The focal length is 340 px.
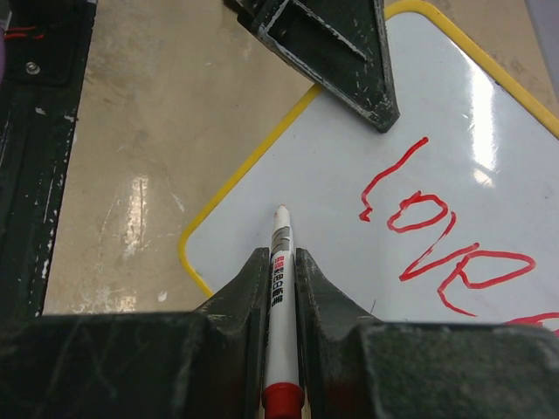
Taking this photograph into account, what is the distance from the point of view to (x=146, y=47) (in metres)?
0.428

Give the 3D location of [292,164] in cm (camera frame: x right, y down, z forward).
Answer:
(0.3, -2.8, 19.4)

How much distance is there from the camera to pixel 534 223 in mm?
168

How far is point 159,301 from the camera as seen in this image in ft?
1.121

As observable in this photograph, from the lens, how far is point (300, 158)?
192mm

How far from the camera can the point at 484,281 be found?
176 millimetres

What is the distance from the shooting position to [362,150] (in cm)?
18.3

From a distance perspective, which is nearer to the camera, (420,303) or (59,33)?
(420,303)

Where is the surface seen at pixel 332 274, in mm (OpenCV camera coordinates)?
(26, 34, 194)

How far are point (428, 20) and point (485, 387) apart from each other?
0.591 ft

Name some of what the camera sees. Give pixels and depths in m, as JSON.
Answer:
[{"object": "marker", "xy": [282, 278], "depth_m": 0.116}]

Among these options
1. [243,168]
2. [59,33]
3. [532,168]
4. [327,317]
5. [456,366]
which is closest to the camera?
[456,366]

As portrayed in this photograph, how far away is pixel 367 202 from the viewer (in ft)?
0.611

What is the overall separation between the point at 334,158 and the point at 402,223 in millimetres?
50

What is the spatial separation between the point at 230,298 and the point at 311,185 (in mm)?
113

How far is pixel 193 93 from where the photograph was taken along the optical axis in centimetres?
42.2

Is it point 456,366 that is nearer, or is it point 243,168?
point 456,366

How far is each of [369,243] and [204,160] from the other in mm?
264
